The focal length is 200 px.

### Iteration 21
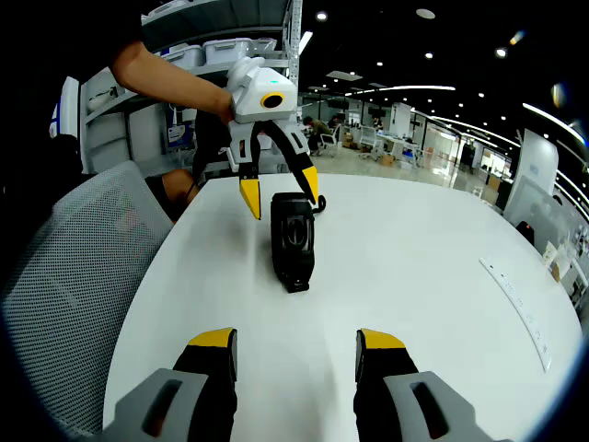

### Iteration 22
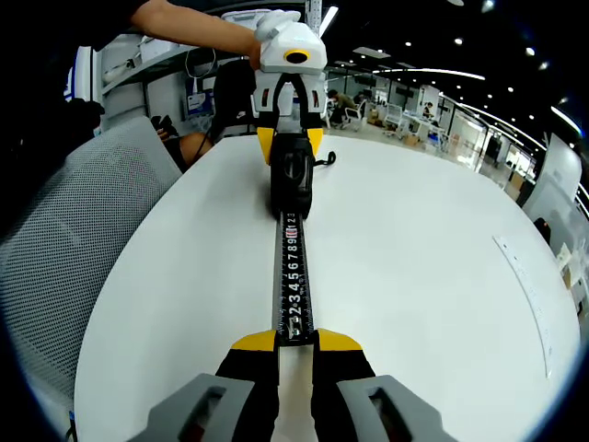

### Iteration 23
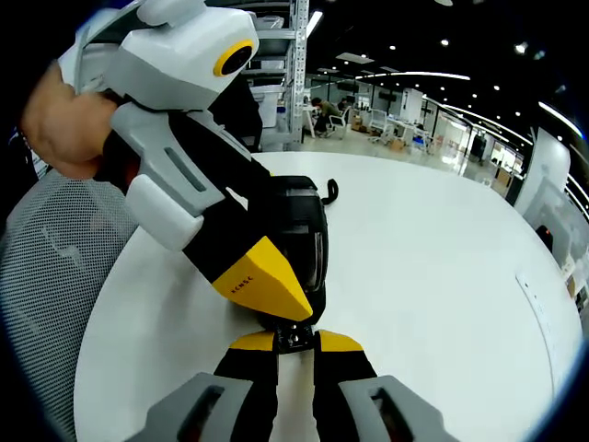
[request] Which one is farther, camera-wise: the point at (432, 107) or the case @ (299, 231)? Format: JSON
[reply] {"value": "point at (432, 107)"}
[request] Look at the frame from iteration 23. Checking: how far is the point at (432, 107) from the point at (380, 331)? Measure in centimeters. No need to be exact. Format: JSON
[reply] {"value_cm": 639}
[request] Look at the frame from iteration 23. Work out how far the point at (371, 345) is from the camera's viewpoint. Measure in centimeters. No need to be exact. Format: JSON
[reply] {"value_cm": 12}
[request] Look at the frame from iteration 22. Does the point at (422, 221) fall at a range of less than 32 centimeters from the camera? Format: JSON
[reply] {"value": true}
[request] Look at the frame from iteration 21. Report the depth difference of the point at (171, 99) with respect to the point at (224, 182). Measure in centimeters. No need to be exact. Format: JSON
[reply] {"value_cm": -32}
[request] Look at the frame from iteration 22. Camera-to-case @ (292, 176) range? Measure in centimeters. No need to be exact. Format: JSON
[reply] {"value_cm": 20}
